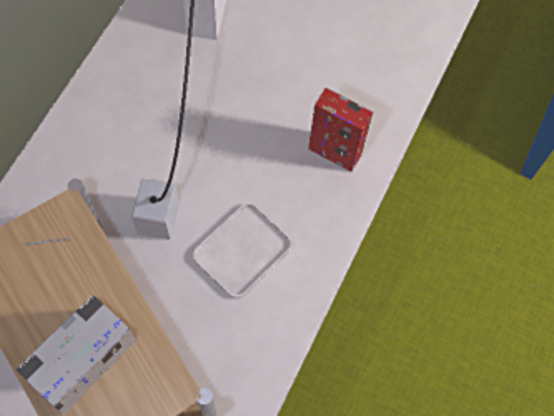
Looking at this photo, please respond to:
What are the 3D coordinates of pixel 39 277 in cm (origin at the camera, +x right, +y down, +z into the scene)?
(-32.6, 9.4, 133.9)

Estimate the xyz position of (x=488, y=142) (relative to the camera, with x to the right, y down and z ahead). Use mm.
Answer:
(567, -176, 2499)

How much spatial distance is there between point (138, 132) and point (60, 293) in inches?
15.46

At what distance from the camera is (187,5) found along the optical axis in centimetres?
160.3

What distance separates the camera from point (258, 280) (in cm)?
153.5

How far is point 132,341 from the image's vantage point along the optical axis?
129.8 centimetres

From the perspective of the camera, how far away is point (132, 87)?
166.1 cm

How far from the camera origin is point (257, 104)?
5.433 ft

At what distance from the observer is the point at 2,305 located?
132.5 cm

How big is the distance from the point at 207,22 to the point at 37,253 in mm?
527

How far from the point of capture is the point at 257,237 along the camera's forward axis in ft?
5.149

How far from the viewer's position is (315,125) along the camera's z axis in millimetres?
1529

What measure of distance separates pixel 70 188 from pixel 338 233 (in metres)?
0.448

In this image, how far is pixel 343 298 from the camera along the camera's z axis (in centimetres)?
234.4

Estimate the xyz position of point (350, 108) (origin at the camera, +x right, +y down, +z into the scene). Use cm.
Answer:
(11.4, -15.4, 146.3)
